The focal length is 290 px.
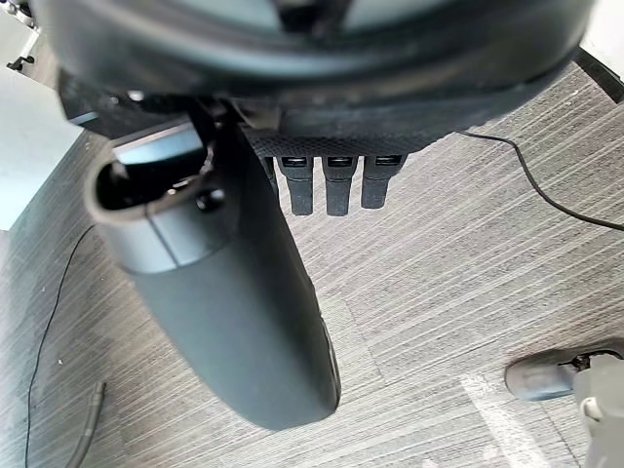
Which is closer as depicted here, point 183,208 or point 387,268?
point 183,208

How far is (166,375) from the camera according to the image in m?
1.016

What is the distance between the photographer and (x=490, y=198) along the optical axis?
2.063ft

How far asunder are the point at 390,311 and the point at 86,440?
4.350ft

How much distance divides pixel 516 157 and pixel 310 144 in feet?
2.283

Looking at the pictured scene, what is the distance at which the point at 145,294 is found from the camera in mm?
60

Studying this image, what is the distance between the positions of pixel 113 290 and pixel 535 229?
1.503m

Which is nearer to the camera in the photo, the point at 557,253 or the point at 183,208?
the point at 183,208

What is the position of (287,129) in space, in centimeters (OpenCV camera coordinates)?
(-0.6, -2.4, 6.4)

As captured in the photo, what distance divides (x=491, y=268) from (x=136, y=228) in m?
0.682

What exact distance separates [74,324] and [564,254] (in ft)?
5.982

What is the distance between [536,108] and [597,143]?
135 millimetres

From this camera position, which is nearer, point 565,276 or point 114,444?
point 565,276

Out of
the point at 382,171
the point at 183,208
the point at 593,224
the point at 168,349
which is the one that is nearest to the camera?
the point at 183,208

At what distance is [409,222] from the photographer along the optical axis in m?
0.704

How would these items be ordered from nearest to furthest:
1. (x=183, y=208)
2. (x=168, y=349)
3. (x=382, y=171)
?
(x=183, y=208)
(x=382, y=171)
(x=168, y=349)

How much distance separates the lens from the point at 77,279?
1.428 metres

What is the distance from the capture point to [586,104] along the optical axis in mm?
588

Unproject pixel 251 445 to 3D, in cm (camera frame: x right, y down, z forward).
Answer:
(-18.0, 56.4, 80.3)

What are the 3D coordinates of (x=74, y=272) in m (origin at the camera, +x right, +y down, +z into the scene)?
(-1.199, 0.169, 1.455)

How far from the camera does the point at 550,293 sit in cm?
55.4

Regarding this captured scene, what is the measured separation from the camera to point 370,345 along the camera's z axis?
2.287 feet

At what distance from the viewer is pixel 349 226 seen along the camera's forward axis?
77.9 cm
